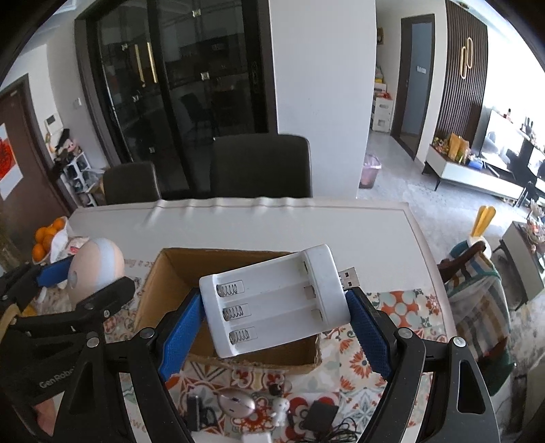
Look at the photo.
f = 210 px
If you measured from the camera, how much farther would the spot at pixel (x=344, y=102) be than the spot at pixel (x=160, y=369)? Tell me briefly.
It's 1.00 metres farther away.
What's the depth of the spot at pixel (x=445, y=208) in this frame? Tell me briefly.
It's roughly 1.62 metres from the lens.
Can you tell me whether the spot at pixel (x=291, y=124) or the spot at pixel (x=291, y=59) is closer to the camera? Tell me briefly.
The spot at pixel (x=291, y=59) is closer to the camera.
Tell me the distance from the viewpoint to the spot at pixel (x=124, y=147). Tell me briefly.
Roughly 1.46 metres.
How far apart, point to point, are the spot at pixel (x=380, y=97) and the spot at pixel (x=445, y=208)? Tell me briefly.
About 2.11 metres.
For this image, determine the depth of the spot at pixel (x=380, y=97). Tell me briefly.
About 2.52 metres.
